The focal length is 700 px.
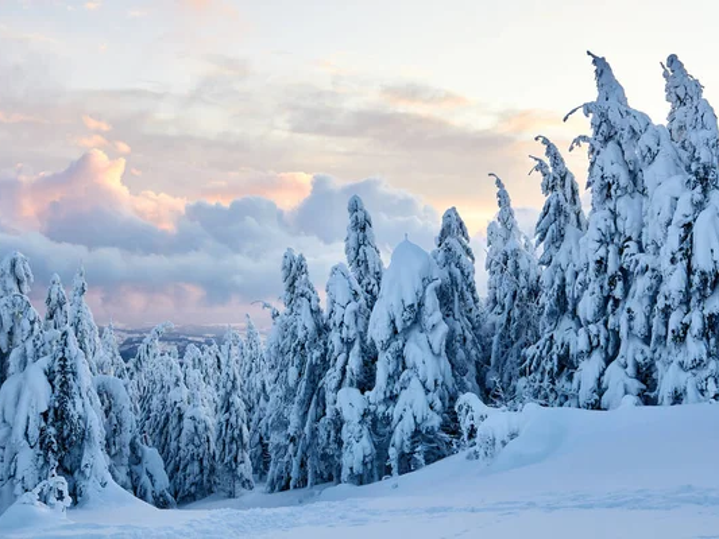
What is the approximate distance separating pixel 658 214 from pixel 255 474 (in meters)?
41.9

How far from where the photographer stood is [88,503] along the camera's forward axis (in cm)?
2064

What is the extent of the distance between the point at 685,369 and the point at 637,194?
7.03 meters

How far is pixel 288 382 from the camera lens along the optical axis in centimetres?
3759

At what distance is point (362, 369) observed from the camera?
31395 millimetres

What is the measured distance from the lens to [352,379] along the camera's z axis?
3120 centimetres

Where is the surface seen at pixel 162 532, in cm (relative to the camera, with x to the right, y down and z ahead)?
(-391, 524, 1395)

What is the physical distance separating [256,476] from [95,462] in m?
36.8

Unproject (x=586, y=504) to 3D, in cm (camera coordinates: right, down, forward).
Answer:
(401, 416, 1226)

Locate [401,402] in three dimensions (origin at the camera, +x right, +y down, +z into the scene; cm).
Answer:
(166, 525, 2757)

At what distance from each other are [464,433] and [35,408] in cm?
1303

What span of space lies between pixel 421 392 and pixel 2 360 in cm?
1693

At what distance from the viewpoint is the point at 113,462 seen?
27.2 m

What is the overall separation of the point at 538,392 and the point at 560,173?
386 inches

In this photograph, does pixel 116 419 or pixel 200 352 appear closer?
pixel 116 419

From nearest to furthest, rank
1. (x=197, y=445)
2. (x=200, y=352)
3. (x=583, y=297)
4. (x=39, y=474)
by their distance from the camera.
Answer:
(x=39, y=474), (x=583, y=297), (x=197, y=445), (x=200, y=352)

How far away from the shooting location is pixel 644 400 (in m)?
24.3

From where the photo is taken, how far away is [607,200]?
26.0 meters

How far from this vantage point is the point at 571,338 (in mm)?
25906

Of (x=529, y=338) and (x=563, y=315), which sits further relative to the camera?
(x=529, y=338)

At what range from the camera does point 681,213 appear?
72.4 feet

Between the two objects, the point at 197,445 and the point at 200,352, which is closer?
the point at 197,445

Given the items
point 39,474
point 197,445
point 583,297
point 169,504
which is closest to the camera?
point 39,474
